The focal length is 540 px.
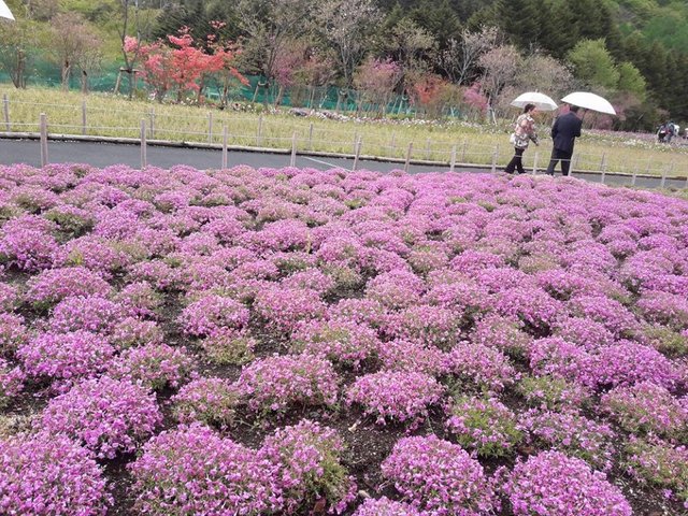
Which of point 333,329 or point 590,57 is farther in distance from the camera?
point 590,57

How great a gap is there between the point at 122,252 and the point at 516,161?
17027 mm

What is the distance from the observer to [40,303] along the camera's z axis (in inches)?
264

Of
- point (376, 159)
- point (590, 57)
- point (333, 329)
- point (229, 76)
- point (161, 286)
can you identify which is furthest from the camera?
point (590, 57)

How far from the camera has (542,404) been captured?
561 centimetres

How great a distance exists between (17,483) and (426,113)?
5781 centimetres

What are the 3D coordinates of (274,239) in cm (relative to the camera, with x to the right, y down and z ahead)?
(-127, -34, 994)

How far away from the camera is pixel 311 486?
13.7ft

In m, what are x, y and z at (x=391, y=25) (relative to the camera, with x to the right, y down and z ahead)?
(5.49, -26.71, 62.22)

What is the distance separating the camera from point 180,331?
668 cm

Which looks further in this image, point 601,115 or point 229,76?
point 601,115

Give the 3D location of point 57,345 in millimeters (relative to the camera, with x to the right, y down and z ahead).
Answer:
(-2925, 895, 5535)

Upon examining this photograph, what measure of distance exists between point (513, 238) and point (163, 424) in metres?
8.91

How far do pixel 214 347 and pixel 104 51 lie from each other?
56770 mm

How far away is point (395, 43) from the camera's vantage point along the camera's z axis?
5719 cm

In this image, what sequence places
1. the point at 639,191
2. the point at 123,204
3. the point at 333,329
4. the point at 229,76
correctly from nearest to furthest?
the point at 333,329
the point at 123,204
the point at 639,191
the point at 229,76

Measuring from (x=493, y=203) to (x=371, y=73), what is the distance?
132 feet

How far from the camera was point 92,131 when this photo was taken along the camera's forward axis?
23422 mm

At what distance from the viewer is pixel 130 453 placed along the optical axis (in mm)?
4512

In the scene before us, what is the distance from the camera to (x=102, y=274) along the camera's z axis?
784cm

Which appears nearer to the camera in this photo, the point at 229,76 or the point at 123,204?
the point at 123,204

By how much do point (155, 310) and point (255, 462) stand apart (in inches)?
137

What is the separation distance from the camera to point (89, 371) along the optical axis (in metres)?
5.28
